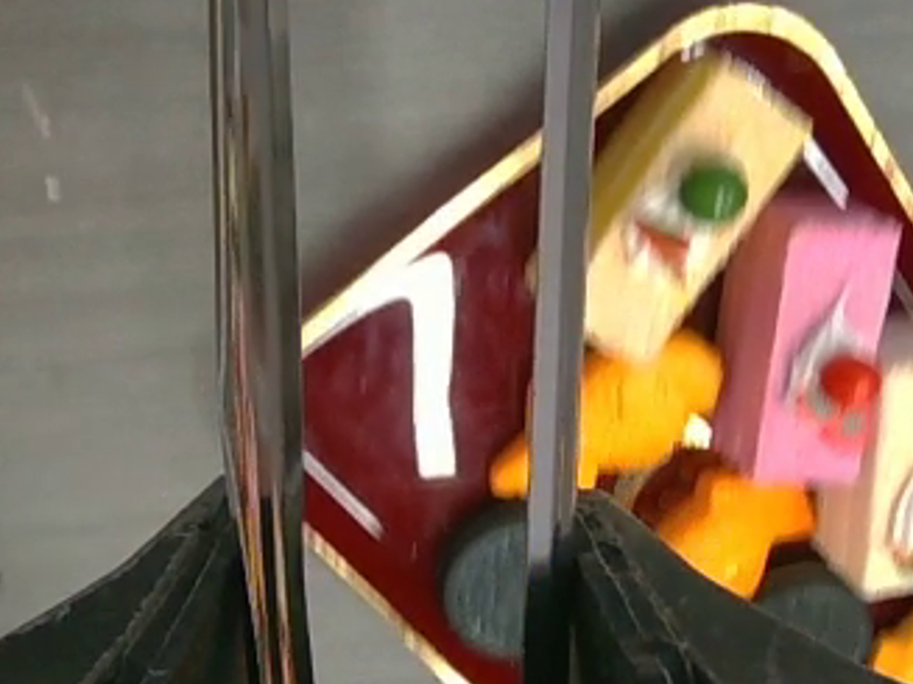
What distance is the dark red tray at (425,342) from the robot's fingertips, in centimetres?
12.9cm
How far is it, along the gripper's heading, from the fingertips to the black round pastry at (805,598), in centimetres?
6.2cm
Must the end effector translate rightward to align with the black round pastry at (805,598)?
yes
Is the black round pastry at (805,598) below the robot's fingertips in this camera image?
yes
